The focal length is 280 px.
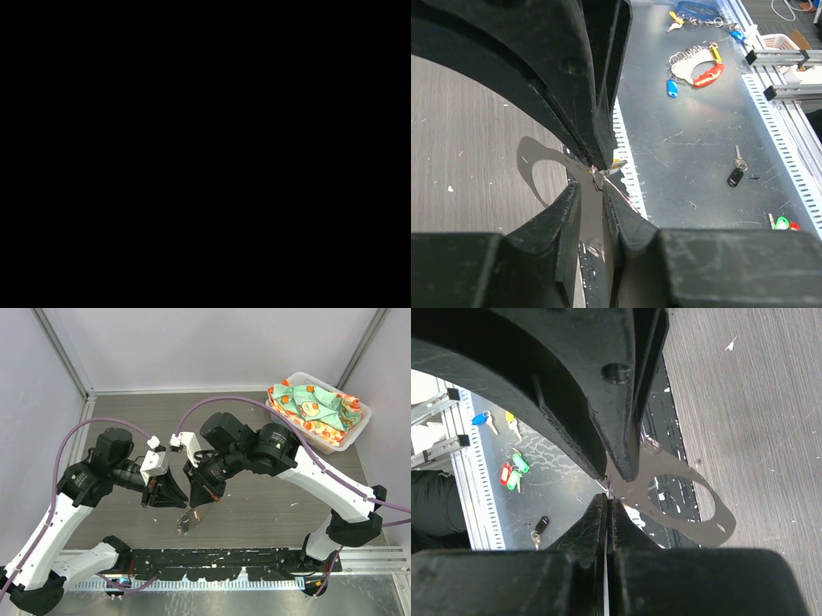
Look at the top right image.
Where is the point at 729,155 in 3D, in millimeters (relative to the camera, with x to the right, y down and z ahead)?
(231, 3, 592)

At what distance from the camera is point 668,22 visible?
29.21 inches

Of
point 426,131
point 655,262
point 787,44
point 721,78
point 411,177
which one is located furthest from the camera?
point 787,44

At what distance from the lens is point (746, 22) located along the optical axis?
0.810m

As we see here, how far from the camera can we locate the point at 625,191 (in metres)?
0.498

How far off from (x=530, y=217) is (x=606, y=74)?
0.364 meters

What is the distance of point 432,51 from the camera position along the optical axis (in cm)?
6.4

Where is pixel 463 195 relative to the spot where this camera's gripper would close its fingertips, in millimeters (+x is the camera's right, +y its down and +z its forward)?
(-232, 49, 278)

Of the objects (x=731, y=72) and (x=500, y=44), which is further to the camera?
(x=731, y=72)

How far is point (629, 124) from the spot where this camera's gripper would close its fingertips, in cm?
42.6

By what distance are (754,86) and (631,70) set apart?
31.5cm

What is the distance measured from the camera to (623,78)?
0.616 meters

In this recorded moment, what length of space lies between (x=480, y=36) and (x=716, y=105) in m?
0.644

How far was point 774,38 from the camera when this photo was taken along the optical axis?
1654 mm

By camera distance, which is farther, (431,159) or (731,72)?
(731,72)

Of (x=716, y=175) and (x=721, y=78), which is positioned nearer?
(x=716, y=175)

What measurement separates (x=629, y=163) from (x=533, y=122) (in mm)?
196

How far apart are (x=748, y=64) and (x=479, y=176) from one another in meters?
0.691

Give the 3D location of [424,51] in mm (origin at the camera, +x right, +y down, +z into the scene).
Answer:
(-46, -25, 63)

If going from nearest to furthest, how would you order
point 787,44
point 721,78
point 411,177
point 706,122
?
point 411,177, point 706,122, point 721,78, point 787,44

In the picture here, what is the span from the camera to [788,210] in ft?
1.858

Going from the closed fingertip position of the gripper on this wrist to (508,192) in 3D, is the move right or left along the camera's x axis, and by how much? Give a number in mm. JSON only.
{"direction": "left", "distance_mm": 166}

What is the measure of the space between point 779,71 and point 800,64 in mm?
70

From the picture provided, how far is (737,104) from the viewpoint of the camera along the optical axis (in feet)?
2.178

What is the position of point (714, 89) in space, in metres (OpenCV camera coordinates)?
(0.227, -0.151, 0.668)

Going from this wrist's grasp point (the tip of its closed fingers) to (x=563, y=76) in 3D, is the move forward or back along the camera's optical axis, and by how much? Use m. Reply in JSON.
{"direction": "back", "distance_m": 0.067}

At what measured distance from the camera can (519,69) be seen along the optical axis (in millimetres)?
79
